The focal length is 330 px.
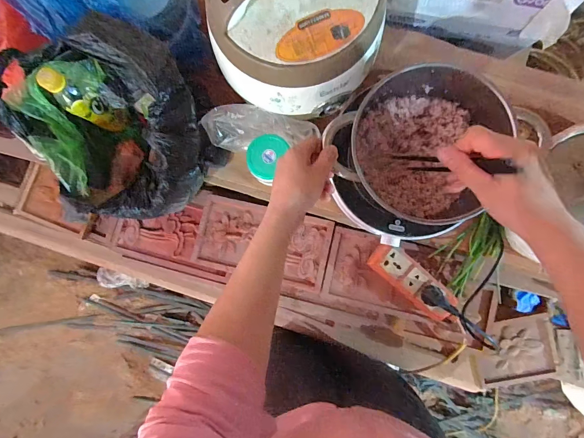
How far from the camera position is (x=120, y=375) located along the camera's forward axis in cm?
140.9

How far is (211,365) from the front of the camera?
0.284 metres

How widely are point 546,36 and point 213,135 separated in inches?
22.25

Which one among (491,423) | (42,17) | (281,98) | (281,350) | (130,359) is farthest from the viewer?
(130,359)

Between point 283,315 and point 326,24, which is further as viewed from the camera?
point 283,315

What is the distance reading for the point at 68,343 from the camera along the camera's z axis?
154.7 centimetres

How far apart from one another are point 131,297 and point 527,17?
1499 mm

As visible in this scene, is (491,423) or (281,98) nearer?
(281,98)

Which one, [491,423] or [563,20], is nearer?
[563,20]

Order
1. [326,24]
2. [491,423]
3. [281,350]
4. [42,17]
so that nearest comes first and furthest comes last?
[326,24], [42,17], [281,350], [491,423]

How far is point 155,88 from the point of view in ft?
1.445

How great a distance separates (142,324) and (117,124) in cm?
102.1

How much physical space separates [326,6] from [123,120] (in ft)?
1.304

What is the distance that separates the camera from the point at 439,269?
0.616m

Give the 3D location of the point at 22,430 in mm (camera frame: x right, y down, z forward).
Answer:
(-1164, 912, 1401)

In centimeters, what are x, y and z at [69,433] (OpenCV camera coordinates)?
(-103.2, 99.5, 151.3)

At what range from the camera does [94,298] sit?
136.0cm

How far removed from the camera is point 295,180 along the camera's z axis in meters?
0.384

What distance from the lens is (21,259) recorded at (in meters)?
1.398

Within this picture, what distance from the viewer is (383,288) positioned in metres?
0.616

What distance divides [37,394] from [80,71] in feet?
5.408

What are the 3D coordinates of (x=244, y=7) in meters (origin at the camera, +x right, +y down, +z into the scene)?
(-0.058, -0.255, 0.395)

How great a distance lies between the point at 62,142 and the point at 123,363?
1156 mm
